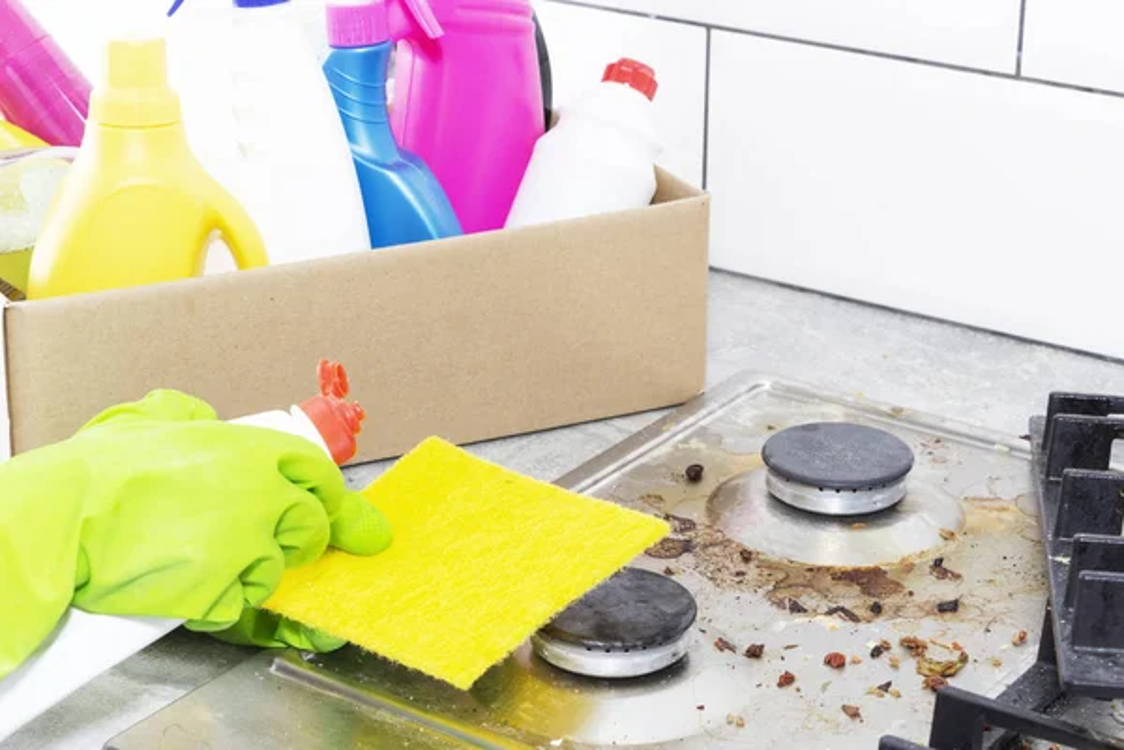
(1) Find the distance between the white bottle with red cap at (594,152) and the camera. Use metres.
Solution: 1.549 metres
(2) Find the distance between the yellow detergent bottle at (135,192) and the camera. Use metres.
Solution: 1.384 metres
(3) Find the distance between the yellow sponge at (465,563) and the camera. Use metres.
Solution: 1.293 metres
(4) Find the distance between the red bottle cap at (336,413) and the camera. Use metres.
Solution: 1.332 metres
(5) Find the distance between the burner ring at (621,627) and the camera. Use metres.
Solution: 1.252 metres
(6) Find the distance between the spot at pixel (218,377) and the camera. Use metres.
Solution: 1.423 metres
